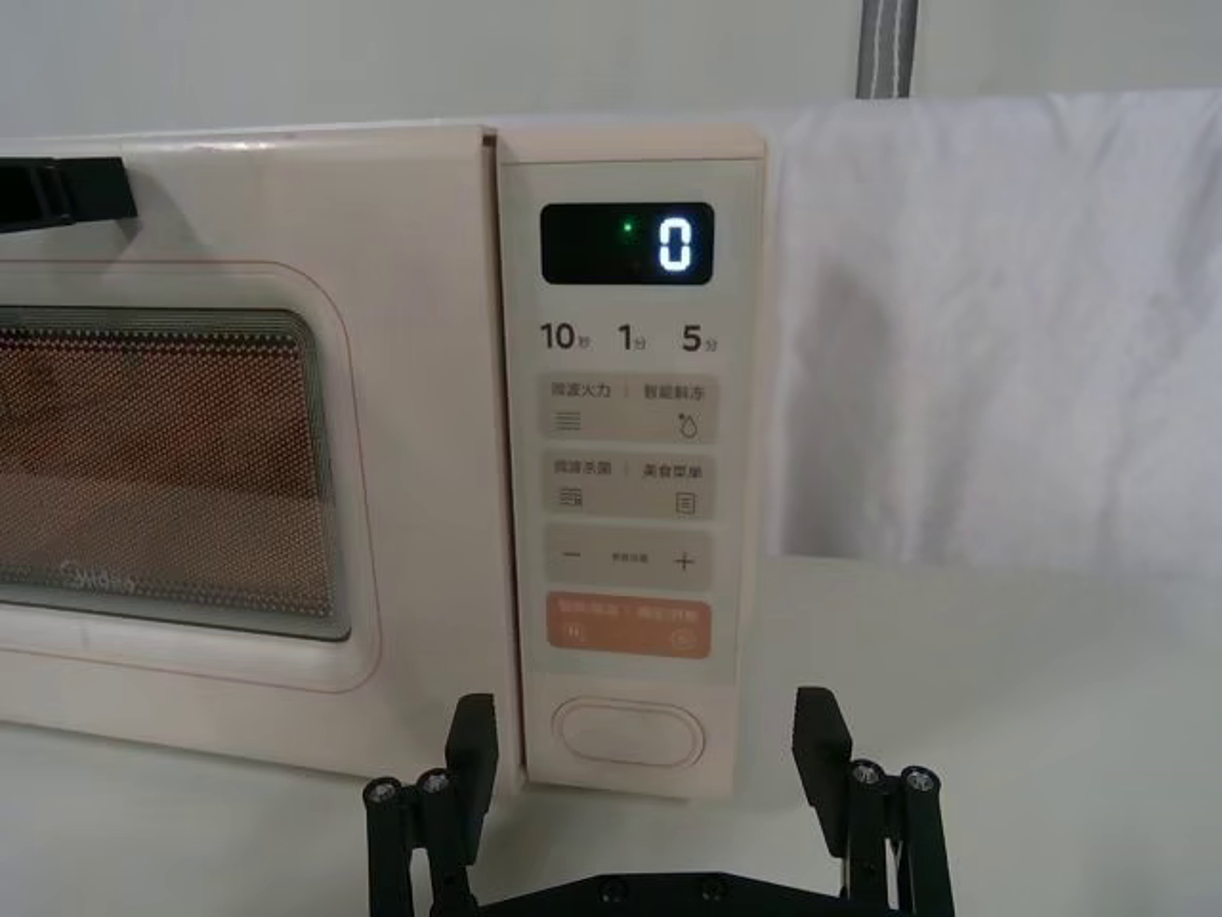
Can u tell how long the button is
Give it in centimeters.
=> 5.8 cm.
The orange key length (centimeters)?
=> 5.9 cm.
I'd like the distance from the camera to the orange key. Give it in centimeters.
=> 26.7 cm.
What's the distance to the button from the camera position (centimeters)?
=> 28.3 cm.
